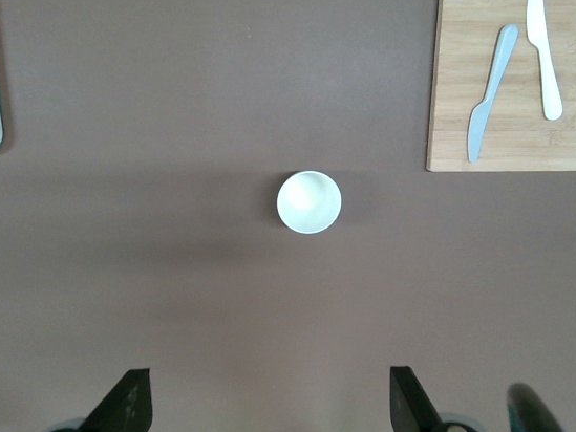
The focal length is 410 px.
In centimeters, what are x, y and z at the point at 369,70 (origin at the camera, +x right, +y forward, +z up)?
(10.7, 52.9, 18.9)

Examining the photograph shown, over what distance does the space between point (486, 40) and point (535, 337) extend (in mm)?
452

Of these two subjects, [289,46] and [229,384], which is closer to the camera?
[289,46]

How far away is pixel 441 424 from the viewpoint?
109mm

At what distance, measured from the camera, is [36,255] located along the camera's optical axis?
57.9cm

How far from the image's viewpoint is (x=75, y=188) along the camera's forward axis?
0.56m

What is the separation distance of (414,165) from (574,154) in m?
0.22

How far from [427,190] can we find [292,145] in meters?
0.20

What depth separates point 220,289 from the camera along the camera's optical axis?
597mm

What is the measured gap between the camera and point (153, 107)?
0.54m

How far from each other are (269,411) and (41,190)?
47.4cm

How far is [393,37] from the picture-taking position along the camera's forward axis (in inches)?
20.45

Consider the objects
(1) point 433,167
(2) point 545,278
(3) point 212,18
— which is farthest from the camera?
(2) point 545,278

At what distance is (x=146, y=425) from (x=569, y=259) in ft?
2.14

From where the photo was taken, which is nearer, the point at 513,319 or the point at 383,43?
the point at 383,43

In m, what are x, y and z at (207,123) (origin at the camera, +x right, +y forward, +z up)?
(-0.106, 0.542, 0.122)

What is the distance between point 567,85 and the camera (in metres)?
0.53

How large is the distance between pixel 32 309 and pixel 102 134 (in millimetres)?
284

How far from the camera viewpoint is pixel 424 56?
0.53m

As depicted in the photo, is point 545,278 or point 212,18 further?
point 545,278

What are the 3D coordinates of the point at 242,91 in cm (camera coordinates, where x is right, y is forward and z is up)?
(-5.8, 53.3, 16.2)

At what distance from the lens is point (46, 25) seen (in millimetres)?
511

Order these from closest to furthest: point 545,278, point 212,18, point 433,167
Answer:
point 212,18
point 433,167
point 545,278
